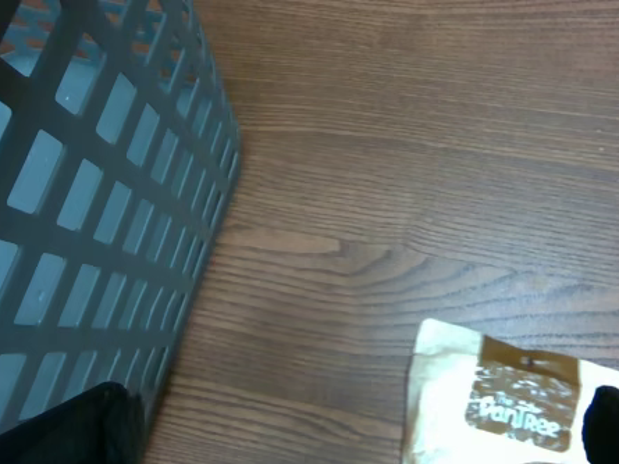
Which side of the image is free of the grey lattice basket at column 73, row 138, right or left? right
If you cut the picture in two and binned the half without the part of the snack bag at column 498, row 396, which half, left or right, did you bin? left
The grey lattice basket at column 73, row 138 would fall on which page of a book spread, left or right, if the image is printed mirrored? right
